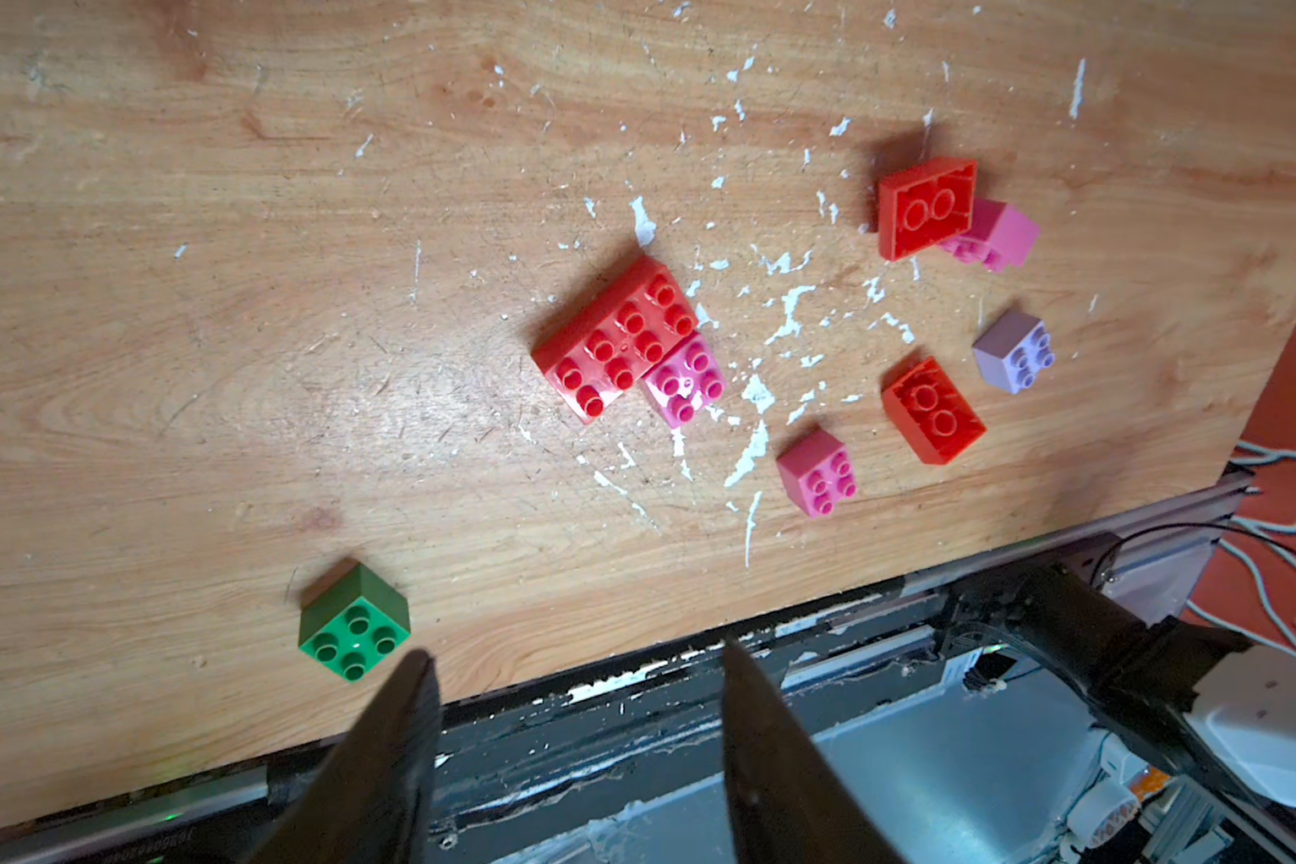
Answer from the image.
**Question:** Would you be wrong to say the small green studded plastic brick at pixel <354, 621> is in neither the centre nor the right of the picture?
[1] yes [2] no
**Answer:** [2]

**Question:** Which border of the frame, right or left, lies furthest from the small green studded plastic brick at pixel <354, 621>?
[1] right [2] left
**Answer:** [1]

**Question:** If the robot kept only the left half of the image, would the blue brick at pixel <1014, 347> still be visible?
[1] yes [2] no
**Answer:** [2]

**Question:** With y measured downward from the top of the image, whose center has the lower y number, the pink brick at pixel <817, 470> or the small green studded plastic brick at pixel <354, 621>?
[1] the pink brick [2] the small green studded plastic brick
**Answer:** [1]

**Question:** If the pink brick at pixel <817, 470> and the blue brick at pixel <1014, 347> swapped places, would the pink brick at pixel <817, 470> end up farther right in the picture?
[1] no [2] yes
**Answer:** [2]

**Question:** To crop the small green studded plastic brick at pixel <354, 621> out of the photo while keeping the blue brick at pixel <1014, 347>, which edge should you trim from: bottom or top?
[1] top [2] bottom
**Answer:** [2]

